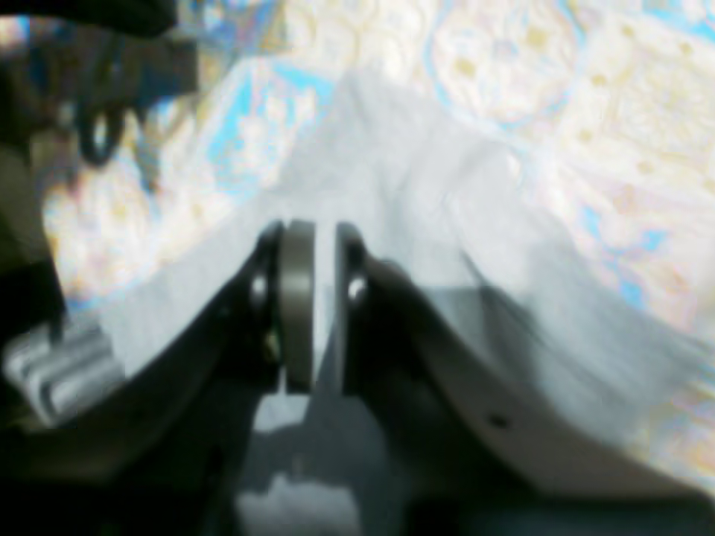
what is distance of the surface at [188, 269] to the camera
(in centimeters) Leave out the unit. 22.2
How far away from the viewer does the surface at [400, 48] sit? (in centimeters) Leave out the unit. 23.7
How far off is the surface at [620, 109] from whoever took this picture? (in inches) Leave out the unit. 9.1
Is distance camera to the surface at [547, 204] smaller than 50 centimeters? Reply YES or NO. YES
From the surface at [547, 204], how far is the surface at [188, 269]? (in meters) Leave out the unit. 0.196
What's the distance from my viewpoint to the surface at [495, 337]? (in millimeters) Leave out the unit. 217
